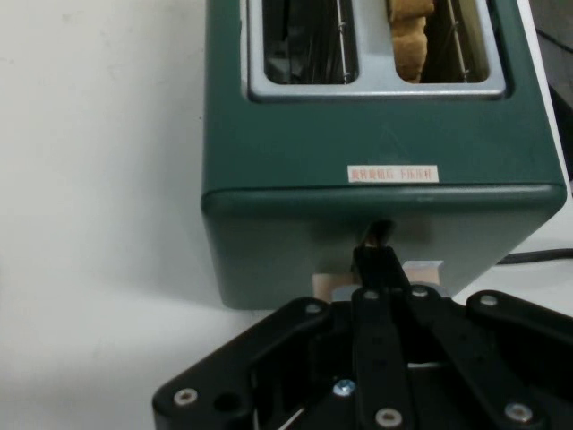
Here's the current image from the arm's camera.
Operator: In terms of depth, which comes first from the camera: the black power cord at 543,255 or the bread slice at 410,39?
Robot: the bread slice
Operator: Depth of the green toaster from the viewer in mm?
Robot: 184 millimeters
